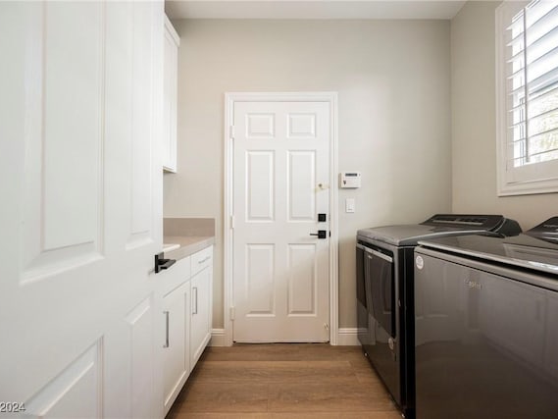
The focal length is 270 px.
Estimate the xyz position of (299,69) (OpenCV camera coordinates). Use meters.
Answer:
(0.18, -1.19, 2.29)

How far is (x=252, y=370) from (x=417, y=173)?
2023mm

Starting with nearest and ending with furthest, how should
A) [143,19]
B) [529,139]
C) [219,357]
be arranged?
[143,19], [529,139], [219,357]

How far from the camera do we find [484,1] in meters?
1.88

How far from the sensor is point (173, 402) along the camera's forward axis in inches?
56.7

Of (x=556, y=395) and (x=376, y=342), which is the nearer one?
(x=556, y=395)

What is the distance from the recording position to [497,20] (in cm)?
175

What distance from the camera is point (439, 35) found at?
89.5 inches

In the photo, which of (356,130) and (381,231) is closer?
(381,231)

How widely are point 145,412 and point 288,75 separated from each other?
2.35 m

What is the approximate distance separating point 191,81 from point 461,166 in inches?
91.8

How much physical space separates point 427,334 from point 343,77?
2.01m

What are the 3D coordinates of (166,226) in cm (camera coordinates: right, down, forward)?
(-94, 14, 225)

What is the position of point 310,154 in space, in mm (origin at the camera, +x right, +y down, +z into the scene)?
(267, -464, 2273)

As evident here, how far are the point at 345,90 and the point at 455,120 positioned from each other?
3.11 feet

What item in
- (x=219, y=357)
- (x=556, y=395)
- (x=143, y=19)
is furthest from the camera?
(x=219, y=357)

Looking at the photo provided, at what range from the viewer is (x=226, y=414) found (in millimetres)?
1485

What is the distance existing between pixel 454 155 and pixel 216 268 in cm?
222

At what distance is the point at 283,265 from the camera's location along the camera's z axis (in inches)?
89.2

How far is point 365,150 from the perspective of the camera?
90.3 inches

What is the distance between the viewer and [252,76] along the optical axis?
2.28 metres

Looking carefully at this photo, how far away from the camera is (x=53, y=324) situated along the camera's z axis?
513 millimetres

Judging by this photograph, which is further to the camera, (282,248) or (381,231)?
(282,248)
